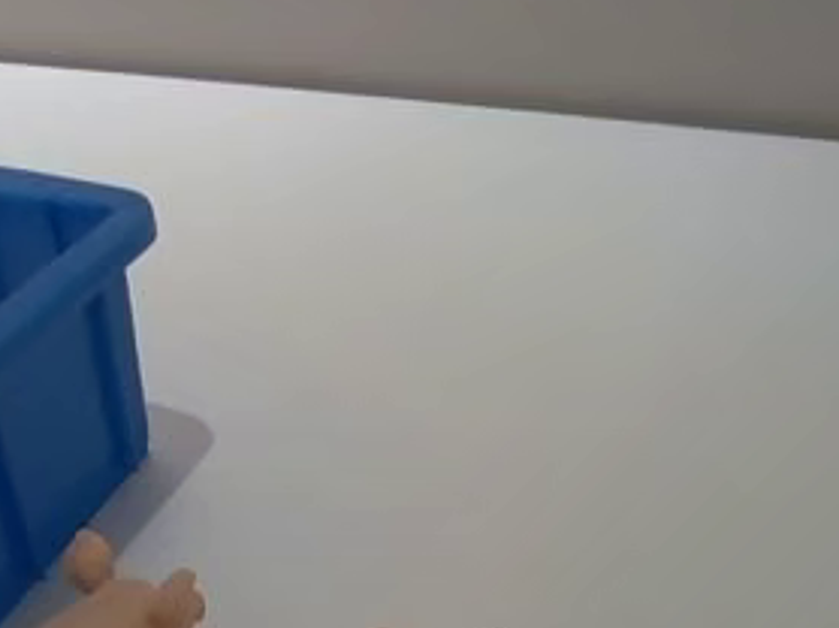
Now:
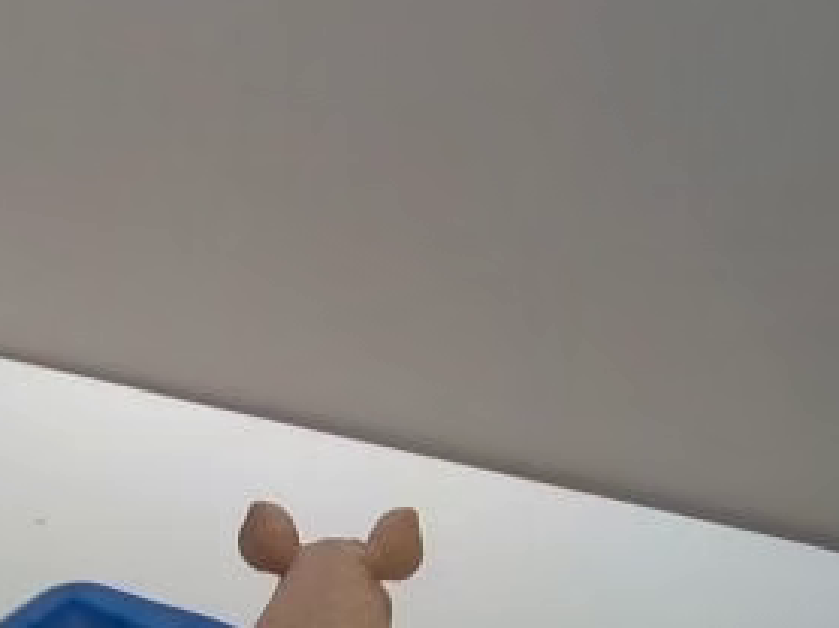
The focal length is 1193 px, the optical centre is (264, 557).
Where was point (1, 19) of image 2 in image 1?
out of view
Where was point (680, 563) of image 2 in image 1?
[342, 132]
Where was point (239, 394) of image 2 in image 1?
out of view
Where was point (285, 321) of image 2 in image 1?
out of view
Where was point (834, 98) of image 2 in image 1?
out of view
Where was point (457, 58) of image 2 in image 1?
out of view
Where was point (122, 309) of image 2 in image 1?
out of view
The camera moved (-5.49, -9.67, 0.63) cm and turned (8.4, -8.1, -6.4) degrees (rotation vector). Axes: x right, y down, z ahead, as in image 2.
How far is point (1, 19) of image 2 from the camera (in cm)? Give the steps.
Same point in image 1: out of view, so can't triangulate
Depth by eye ≈ 61.4 cm
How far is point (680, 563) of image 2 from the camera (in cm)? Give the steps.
Same point in image 1: (342, 132)
Lens distortion: small
Without the rotation = (342, 132) rotated by (-8.4, 8.1, 6.4) degrees = (544, 334)
Parallax in y = 334 − 563 = -229 px
Pixels from centre = 334 − 557 = -223 px
Depth = (focal length × move down − pixels from centre × move ahead) / parallax = (1193 × (-9.67) − (-223) × 0.63) / (-229) = (-11536.31 − (-140.49)) / (-229) = -11395.82 / (-229) = 49.8 cm
